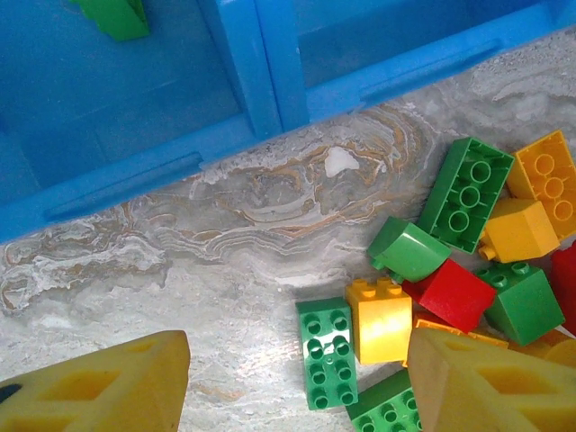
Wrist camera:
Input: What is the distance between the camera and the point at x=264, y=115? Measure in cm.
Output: 14.7 cm.
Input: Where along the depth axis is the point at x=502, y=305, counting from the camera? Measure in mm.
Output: 210 mm.
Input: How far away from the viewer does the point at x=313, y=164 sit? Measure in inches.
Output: 8.7 in.
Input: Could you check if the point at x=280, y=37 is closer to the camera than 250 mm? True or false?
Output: True.
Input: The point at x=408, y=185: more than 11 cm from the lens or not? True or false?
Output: True.
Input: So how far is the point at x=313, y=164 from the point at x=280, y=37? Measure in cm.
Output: 10.8 cm.
